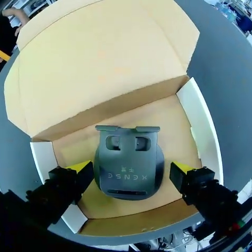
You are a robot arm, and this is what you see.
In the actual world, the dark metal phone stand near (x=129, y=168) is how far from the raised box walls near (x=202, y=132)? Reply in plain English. Straight-line distance, the dark metal phone stand near (x=129, y=168) to the raised box walls near (x=202, y=132): 3 inches.
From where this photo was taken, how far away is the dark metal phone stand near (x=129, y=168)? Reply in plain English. The z-distance from the camera to the dark metal phone stand near (x=129, y=168) is 4 inches.
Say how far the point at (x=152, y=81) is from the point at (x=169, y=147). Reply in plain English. Straight-line distance, the point at (x=152, y=81) to the point at (x=169, y=147): 3 inches.
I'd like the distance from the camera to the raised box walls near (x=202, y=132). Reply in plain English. The depth of the raised box walls near (x=202, y=132) is 4 inches.
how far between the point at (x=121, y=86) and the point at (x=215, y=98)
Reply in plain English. Measured in 3D, the distance from the point at (x=121, y=86) to the point at (x=215, y=98) is 5 inches.
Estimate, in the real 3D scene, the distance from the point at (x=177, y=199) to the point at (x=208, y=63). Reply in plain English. The Euclidean distance from the point at (x=177, y=199) to the point at (x=208, y=63) measures 8 inches.
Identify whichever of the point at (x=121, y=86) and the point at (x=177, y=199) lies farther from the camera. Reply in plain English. Comparing the point at (x=177, y=199) and the point at (x=121, y=86), the more distant object is the point at (x=177, y=199).
